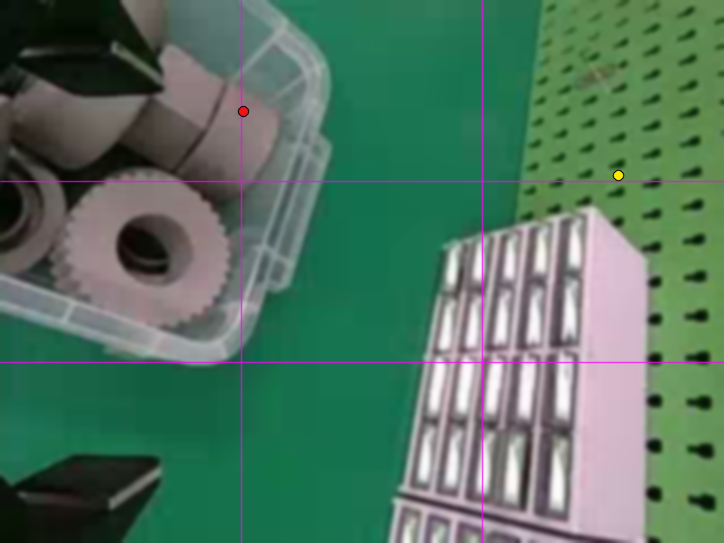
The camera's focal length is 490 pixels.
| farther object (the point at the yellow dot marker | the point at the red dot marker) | The point at the yellow dot marker. |
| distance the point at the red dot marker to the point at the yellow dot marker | 55.0 cm. |
